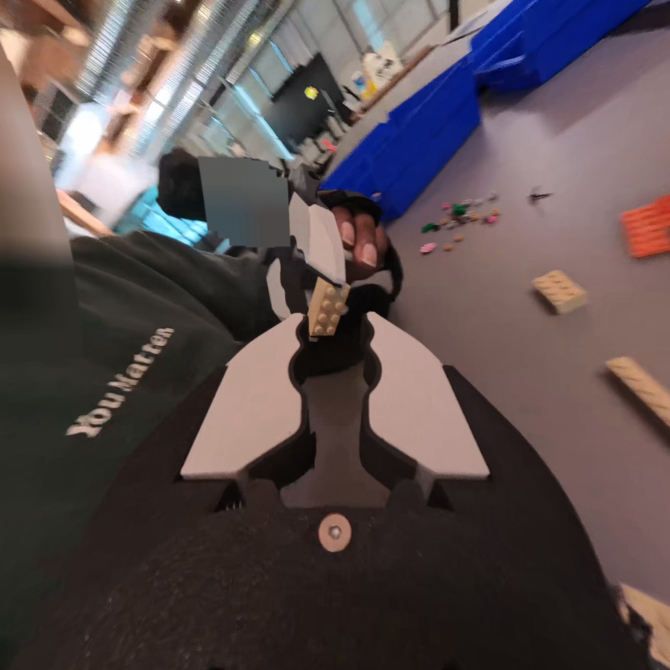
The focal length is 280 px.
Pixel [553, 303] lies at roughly 18.8 centimetres from the camera.
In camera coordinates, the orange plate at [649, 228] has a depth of 18.5 centimetres.
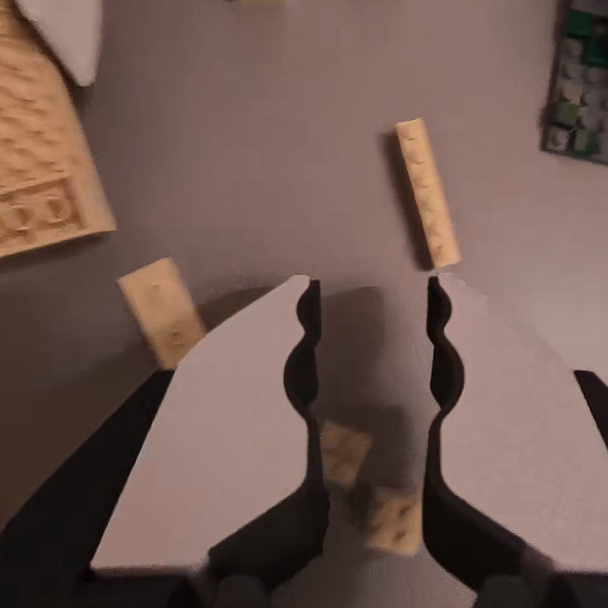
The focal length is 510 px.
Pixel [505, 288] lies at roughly 16.7 centimetres from the camera.
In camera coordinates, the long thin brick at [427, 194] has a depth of 16.0 centimetres.
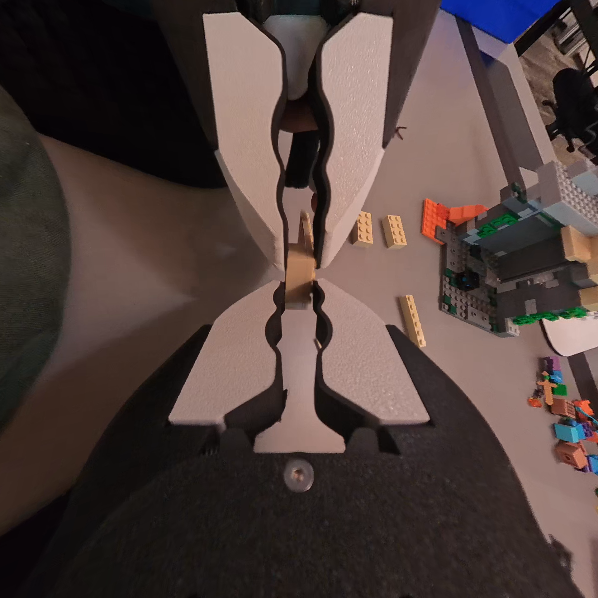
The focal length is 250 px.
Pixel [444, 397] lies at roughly 6.9 centimetres from the camera.
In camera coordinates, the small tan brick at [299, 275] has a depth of 12.5 centimetres.
